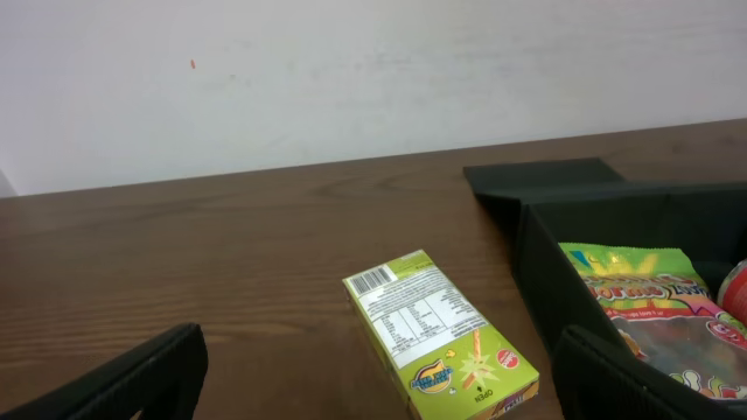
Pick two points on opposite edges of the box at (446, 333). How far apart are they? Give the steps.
Real span ≈ 7.7 cm
Endpoints: (386, 367), (480, 315)
Apparent span = √((480 - 386)² + (367 - 315)²) = 107 px
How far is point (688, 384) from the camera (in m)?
0.219
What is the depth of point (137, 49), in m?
0.515
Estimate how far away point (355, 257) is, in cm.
39.8
